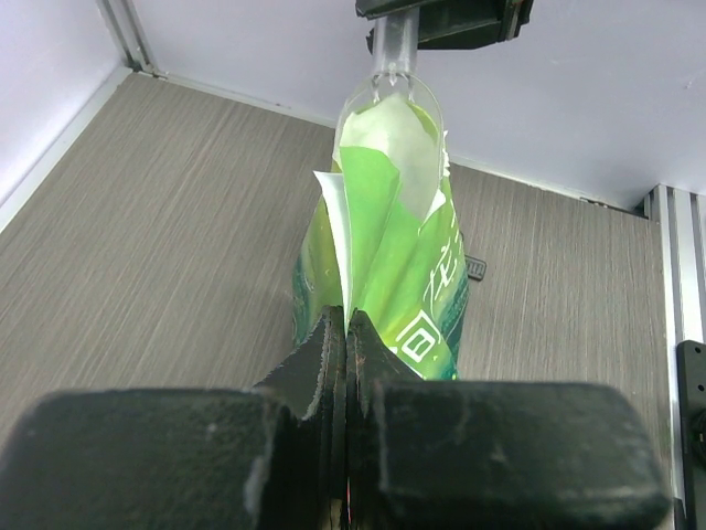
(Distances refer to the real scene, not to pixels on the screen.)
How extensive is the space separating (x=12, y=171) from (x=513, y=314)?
57.7 centimetres

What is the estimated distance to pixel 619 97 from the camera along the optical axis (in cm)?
47.1

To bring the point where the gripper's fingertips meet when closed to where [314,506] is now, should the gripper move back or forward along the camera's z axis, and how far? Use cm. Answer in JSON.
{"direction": "back", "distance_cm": 8.6}

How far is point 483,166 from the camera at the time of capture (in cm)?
56.6

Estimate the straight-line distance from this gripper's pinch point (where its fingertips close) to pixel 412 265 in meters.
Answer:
0.066

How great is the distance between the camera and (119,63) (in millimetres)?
588

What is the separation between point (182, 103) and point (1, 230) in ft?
0.819

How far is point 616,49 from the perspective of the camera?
0.431 meters

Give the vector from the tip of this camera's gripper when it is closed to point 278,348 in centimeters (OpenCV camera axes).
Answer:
(-7.0, 6.0, 27.0)

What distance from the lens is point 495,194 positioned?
52.7 cm

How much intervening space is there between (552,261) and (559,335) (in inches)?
3.47

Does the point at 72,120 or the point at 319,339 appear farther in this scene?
the point at 72,120

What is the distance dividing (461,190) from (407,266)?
1.169 ft

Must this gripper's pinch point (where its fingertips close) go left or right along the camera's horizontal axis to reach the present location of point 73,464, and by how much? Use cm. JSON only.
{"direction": "left", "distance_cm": 1.7}

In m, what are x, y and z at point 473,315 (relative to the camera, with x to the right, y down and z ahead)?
(0.125, 0.050, 0.452)

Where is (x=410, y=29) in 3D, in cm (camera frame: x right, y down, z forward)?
(3.2, -13.3, 24.1)

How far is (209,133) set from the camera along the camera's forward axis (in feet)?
1.745

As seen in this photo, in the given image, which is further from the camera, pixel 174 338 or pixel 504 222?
pixel 504 222

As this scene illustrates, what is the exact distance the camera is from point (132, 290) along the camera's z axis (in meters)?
0.433

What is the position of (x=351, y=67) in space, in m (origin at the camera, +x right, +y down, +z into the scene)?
(-0.003, -0.243, 0.525)

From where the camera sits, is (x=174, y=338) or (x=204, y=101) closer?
(x=174, y=338)

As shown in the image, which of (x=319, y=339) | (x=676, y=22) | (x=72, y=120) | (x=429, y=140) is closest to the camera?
(x=319, y=339)

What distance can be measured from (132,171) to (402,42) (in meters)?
0.382

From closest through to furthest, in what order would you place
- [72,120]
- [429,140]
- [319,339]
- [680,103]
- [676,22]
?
1. [319,339]
2. [429,140]
3. [676,22]
4. [680,103]
5. [72,120]

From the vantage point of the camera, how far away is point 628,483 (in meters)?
0.030

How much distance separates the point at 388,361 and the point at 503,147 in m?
0.533

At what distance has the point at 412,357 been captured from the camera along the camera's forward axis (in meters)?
0.230
